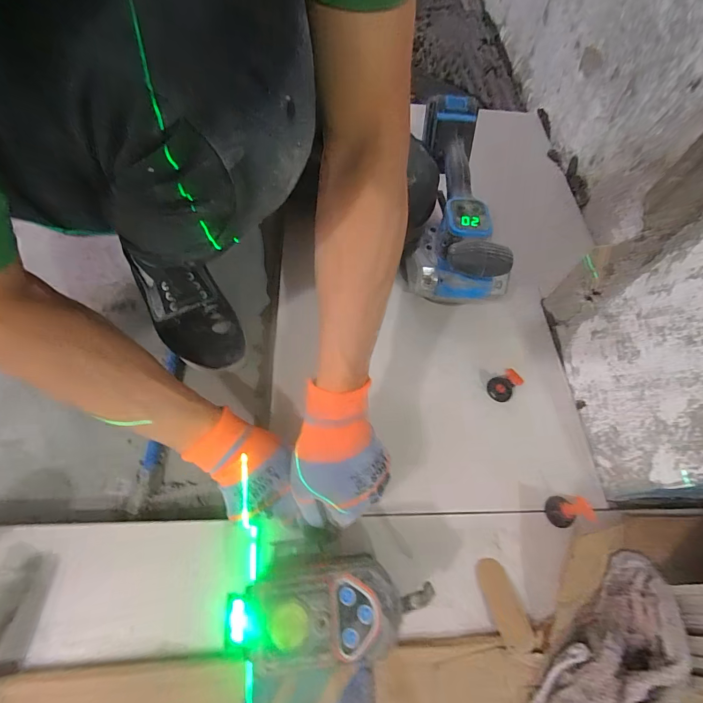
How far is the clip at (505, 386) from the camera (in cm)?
47.6
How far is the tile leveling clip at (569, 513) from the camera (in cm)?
39.8
